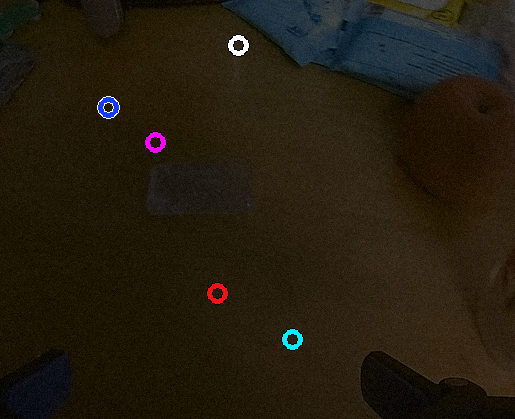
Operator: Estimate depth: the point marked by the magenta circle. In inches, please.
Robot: ~12.1 inches.
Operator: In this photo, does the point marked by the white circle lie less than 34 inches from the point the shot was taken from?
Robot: Yes.
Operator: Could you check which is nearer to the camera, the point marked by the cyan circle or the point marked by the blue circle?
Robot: The point marked by the cyan circle.
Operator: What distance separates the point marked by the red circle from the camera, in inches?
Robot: ~9.7 inches.
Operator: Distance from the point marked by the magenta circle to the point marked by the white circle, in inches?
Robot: ~4.7 inches.
